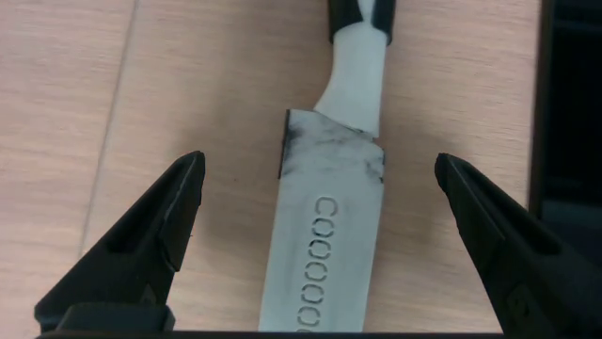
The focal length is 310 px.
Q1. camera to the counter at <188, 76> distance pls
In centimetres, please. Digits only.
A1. 16

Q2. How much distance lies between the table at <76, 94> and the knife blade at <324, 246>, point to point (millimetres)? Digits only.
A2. 148

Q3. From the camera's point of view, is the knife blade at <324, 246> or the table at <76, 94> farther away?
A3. table

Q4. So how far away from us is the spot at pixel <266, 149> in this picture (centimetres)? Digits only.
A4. 15

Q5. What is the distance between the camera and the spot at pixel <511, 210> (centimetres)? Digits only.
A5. 9

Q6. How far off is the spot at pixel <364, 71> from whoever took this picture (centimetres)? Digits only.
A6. 14

